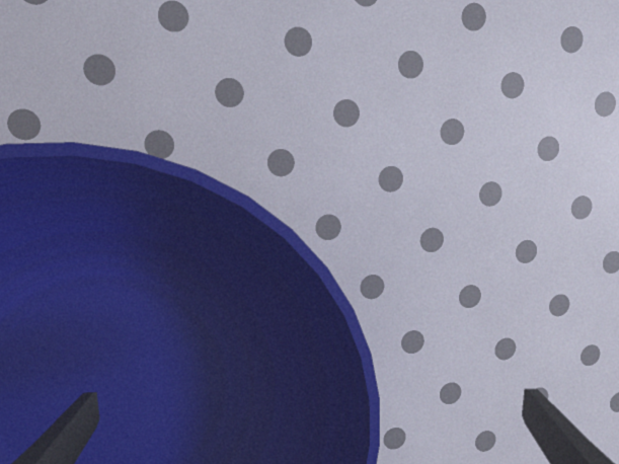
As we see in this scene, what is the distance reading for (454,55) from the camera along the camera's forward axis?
0.171 meters

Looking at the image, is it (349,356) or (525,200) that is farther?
(525,200)

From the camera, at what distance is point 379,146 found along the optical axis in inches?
6.77

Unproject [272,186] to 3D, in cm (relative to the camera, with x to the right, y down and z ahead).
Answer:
(-1.2, -1.4, 16.7)

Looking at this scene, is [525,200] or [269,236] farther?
[525,200]

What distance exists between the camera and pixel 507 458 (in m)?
0.204

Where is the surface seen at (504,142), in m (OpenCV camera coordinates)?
(0.068, -0.031, 0.180)

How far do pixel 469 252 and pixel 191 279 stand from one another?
9.7 centimetres

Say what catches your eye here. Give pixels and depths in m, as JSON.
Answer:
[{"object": "bowl", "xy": [167, 321], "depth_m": 0.164}]

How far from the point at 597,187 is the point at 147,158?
0.160m

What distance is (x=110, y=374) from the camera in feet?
0.538

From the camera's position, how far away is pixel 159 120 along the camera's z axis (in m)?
0.157

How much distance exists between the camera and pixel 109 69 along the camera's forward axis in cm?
15.2

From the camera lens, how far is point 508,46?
0.572 feet

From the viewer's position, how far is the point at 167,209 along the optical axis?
140 millimetres

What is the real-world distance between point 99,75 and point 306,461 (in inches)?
5.17

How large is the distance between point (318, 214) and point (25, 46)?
0.098m
